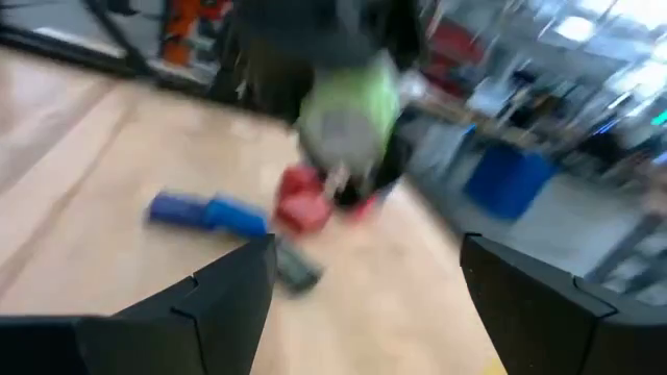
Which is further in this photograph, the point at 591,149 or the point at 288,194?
the point at 591,149

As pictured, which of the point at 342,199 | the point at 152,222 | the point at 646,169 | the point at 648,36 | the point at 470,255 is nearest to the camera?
the point at 470,255

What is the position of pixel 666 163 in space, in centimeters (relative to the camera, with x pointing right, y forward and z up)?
(268.0, 269.3, 22.4)

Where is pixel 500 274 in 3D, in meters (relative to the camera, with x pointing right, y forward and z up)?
(0.041, 0.083, -0.021)

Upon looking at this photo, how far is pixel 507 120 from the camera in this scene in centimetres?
322.7

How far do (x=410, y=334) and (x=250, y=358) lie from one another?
27.4cm

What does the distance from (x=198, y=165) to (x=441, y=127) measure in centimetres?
354.9

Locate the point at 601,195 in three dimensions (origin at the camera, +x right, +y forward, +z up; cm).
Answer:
(241.7, 301.0, -4.2)

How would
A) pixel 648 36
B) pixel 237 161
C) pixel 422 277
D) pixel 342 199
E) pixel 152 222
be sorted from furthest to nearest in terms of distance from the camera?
pixel 648 36, pixel 237 161, pixel 422 277, pixel 152 222, pixel 342 199

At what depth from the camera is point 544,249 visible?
3.013m

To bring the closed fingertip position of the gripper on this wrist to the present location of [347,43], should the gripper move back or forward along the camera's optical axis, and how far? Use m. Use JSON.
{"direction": "forward", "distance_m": 0.019}

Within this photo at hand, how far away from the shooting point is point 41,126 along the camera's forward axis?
0.388 meters

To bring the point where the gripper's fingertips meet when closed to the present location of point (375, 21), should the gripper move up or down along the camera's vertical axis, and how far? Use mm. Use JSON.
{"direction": "up", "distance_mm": 121}

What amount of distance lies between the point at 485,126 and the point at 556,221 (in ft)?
4.208

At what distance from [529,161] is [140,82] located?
3.193m

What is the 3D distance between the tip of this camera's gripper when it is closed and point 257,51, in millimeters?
101

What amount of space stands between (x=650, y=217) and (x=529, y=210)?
97.0cm

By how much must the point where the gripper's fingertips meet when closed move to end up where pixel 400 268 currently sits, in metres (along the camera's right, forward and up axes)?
(0.071, 0.305, -0.077)

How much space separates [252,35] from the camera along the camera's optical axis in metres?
0.147

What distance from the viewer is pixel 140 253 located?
288 millimetres

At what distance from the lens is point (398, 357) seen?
0.963 feet

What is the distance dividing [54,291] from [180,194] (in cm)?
16.1

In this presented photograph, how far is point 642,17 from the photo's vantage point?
3.095 meters

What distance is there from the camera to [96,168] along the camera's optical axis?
361 mm

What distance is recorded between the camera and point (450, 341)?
0.335m

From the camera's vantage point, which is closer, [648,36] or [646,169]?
[646,169]

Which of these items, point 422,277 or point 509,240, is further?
point 509,240
